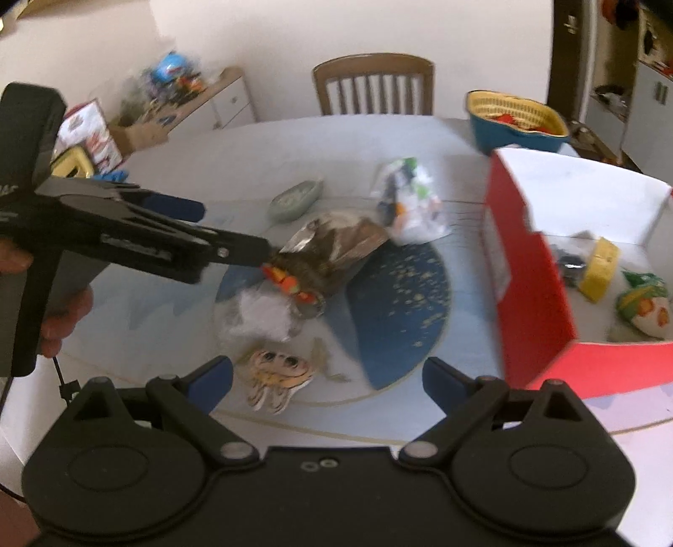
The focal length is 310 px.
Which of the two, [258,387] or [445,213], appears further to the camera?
[445,213]

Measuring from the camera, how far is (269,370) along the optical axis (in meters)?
0.24

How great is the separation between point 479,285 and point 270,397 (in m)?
0.23

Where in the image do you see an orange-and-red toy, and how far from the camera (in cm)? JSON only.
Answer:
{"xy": [287, 284], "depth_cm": 28.4}

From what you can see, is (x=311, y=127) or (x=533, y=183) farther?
(x=311, y=127)

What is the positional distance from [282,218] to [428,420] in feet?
0.96

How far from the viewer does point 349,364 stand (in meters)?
0.26

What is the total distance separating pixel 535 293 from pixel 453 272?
0.13m

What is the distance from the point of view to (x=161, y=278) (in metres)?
0.37

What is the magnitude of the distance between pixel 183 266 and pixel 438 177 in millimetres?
387

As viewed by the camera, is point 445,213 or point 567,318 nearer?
point 567,318

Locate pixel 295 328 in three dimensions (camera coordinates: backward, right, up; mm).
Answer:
(-295, -32, -39)

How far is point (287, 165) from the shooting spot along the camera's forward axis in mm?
491

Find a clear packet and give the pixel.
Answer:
(414, 206)

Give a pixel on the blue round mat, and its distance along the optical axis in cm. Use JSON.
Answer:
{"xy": [400, 303], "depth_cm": 29.4}

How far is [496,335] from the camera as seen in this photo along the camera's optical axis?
25.5cm

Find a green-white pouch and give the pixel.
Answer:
(644, 306)

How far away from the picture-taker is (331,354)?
0.892 feet

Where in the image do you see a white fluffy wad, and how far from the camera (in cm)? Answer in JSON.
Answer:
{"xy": [263, 315], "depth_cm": 28.9}

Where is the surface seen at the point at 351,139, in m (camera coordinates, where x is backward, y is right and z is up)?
(-0.519, 0.040, 0.265)

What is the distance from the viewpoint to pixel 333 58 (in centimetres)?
100.9

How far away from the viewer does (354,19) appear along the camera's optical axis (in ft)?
2.83

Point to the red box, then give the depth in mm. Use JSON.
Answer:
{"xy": [529, 273], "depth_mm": 195}
